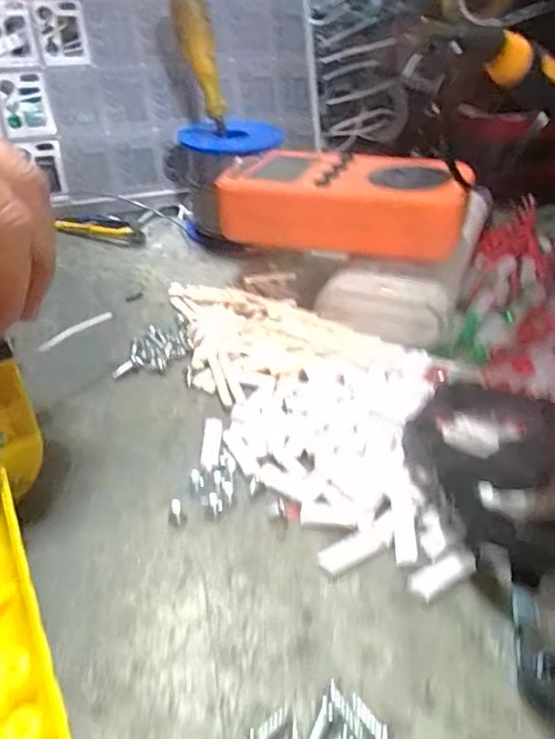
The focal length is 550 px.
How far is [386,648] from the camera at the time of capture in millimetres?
153

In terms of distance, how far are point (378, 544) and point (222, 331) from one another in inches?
5.26

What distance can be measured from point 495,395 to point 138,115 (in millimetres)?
307

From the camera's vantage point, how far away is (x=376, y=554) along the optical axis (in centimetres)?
17.7

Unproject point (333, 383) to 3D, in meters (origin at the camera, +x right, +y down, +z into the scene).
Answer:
(0.024, 0.006, 0.242)

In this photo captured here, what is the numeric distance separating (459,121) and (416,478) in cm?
34.4

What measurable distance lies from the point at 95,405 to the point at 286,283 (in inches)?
5.40

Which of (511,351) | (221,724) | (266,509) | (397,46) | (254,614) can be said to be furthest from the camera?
(397,46)

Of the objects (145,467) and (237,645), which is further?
(145,467)

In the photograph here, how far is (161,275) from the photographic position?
32.9 centimetres

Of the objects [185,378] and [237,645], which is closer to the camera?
[237,645]

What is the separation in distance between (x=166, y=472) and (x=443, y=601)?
10.3cm

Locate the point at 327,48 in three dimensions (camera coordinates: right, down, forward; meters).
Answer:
(0.045, -0.291, 0.501)

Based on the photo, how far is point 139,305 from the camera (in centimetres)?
30.2

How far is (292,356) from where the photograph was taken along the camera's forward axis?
253 mm

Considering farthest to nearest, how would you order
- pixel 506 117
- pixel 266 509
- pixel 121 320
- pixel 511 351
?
pixel 506 117 → pixel 121 320 → pixel 511 351 → pixel 266 509

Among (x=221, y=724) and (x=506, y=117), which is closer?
(x=221, y=724)

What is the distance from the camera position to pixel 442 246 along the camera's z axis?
0.876 ft

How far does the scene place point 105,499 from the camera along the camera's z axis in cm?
19.5

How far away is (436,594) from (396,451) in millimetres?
54

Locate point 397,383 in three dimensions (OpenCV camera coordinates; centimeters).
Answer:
(5.1, 0.6, 23.7)

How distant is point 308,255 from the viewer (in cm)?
34.4

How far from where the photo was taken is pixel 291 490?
196mm
